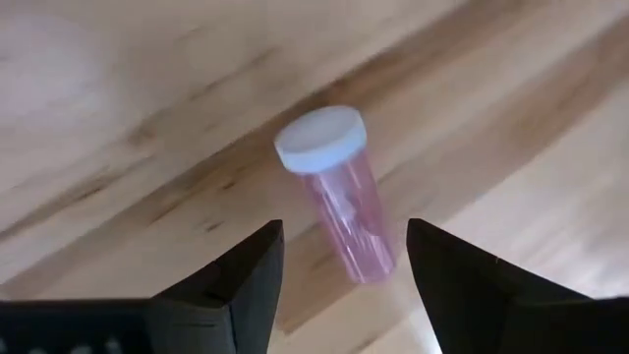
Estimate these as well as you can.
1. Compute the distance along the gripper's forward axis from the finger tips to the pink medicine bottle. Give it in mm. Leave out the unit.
10
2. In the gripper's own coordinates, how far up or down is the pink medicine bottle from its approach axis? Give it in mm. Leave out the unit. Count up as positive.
+7
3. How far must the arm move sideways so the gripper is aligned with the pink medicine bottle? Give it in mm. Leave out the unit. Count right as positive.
-4
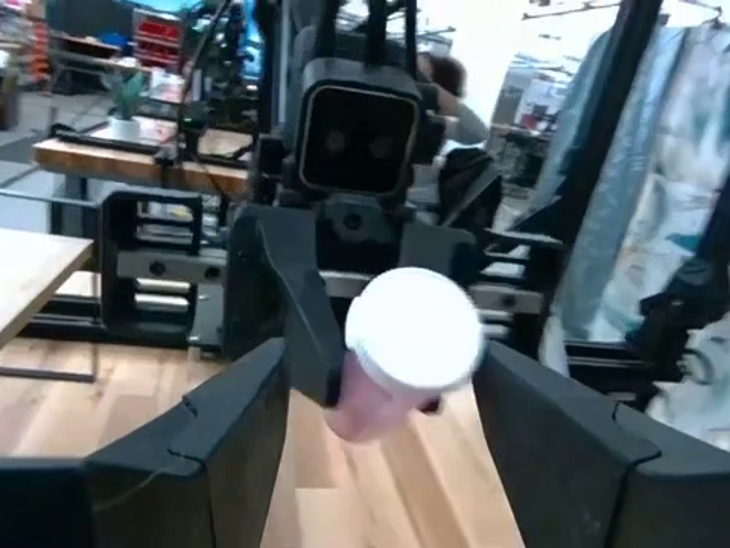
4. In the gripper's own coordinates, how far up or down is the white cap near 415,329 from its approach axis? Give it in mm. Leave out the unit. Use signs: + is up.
+12
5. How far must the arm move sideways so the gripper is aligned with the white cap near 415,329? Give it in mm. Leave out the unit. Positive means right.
+4
